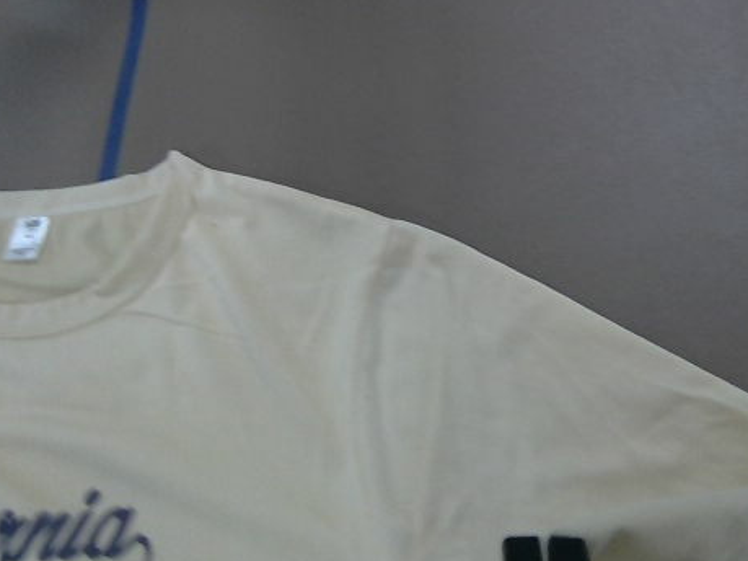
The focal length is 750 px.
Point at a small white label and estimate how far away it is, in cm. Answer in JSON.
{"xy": [30, 229], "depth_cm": 42.2}
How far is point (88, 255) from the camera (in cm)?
40.7
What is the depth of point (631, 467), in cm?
31.3
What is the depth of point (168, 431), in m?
0.355
